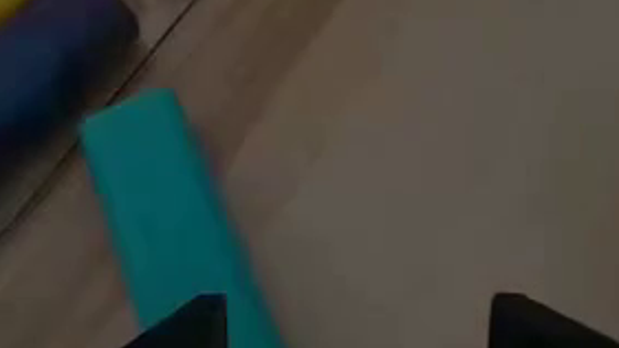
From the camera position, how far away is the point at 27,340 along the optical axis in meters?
0.158

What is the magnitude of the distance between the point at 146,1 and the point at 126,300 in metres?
0.087

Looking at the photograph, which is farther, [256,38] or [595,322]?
[256,38]

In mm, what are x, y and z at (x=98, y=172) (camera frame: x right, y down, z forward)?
(-48, 0, 161)

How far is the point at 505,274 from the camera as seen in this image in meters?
0.153

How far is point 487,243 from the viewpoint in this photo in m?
0.157

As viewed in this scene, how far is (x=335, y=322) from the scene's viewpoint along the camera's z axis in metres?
0.152

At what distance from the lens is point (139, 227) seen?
0.498ft

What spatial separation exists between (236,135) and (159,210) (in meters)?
0.033

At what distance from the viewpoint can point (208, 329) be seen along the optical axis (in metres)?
0.091

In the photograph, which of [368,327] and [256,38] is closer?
[368,327]

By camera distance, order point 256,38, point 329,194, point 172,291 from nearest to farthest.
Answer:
1. point 172,291
2. point 329,194
3. point 256,38

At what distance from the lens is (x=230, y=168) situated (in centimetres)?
17.3

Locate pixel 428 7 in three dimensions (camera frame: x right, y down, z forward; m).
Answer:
(0.031, -0.043, 0.189)

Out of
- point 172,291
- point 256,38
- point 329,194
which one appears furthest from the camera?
point 256,38

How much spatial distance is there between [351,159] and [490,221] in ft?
0.116

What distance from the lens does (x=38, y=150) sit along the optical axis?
17.8 centimetres

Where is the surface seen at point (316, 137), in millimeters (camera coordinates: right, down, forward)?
(2, -9, 175)

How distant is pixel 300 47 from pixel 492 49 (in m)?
0.049

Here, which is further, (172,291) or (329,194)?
(329,194)

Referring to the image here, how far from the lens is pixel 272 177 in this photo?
17.1 centimetres

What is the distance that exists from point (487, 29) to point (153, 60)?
0.088 metres
